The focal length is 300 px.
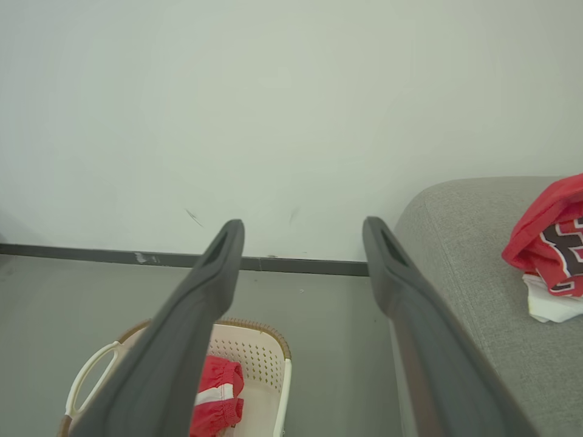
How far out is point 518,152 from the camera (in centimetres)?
51.9

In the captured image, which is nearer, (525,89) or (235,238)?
(235,238)

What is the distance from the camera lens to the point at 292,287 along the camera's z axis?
2.445ft

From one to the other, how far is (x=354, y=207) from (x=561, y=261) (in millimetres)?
431

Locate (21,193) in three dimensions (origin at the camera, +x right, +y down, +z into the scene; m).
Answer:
(-0.729, -0.068, 0.782)

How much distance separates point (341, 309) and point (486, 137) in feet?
1.46

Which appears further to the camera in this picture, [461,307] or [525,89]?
[525,89]

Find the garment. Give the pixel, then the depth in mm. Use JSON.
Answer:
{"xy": [217, 388], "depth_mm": 454}

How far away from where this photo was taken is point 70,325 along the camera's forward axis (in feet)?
2.27

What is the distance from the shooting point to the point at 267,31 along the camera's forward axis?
0.48 metres

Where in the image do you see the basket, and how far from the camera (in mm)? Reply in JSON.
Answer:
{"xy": [263, 331], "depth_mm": 477}

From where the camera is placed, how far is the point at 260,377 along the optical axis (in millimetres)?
534

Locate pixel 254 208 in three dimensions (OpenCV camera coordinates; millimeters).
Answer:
(-82, -23, 686)

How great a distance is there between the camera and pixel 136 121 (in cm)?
60.7

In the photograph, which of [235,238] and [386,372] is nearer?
[235,238]

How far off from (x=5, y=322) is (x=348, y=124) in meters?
0.93

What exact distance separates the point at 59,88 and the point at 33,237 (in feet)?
1.74

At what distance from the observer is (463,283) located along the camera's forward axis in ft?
0.97

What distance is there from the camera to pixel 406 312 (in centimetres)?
7.2
